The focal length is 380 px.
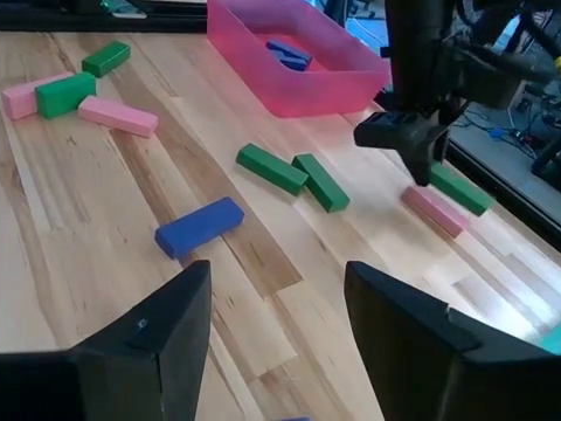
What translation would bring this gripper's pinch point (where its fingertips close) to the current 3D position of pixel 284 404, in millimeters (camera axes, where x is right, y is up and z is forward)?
(0, -104, 132)

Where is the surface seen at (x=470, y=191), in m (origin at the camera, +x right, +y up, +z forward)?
(0.192, 0.020, 0.401)

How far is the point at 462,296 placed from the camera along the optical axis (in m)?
0.359

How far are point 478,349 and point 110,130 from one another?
0.386 m

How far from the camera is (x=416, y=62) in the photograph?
1.126 ft

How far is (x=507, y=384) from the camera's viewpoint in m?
0.053

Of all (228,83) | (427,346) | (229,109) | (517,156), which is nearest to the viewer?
(427,346)

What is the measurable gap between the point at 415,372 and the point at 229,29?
1.839 feet

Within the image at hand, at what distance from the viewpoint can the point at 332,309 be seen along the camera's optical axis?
12.00 inches

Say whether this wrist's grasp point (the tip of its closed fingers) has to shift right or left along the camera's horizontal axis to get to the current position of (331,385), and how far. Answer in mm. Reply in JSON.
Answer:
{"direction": "right", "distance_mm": 31}

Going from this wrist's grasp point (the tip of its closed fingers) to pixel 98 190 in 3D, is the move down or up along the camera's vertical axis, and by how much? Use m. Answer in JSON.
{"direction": "up", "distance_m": 0.036}

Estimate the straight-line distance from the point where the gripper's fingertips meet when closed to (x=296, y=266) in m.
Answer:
0.217

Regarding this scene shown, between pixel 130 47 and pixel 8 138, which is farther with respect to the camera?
pixel 130 47

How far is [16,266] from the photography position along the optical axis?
0.248 m

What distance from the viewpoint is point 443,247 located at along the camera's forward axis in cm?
40.2

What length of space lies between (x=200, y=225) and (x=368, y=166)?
24.4cm

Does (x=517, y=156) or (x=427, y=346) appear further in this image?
(x=517, y=156)

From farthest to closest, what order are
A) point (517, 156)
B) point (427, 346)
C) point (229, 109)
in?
point (517, 156) → point (229, 109) → point (427, 346)

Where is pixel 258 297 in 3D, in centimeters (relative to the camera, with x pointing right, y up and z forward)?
(-1.7, -6.7, 29.1)

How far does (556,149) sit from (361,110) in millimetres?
2457

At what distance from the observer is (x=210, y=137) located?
41.6cm

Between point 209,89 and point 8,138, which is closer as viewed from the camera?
point 8,138

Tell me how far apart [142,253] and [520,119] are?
10.609 ft

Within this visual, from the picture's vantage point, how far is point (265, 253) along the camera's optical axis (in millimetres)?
324

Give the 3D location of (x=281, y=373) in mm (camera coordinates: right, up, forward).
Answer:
(0, -109, 255)

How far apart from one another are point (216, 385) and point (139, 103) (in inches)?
12.57

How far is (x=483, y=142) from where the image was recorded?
8.742 feet
